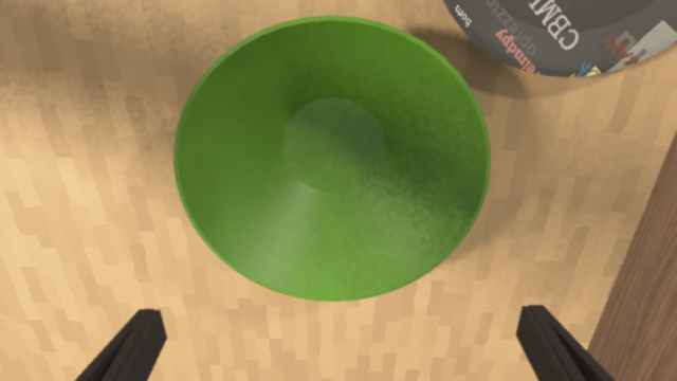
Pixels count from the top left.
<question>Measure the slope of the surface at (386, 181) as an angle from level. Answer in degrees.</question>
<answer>41 deg</answer>
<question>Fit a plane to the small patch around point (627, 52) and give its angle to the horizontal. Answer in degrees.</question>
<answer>35 deg</answer>
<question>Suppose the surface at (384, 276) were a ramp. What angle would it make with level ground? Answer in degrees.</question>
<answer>51 deg</answer>
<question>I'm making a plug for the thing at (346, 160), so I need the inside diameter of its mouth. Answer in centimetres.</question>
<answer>15 cm</answer>
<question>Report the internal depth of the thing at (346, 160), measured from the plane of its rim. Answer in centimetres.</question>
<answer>4 cm</answer>
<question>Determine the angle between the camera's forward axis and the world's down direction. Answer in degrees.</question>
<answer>28 deg</answer>
